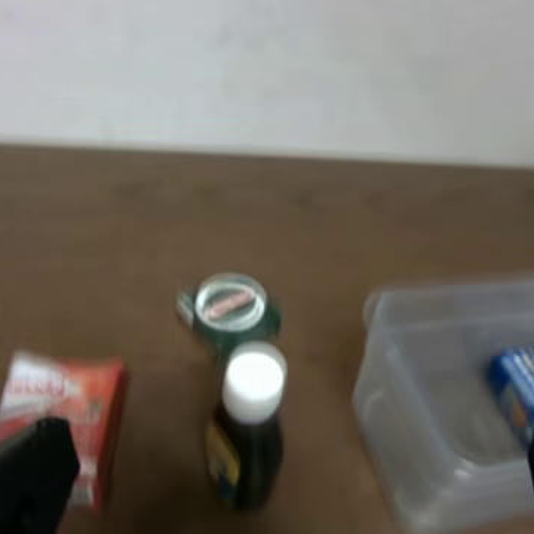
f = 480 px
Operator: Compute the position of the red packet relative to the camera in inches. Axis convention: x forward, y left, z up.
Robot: (12.0, 5.4, -3.1)
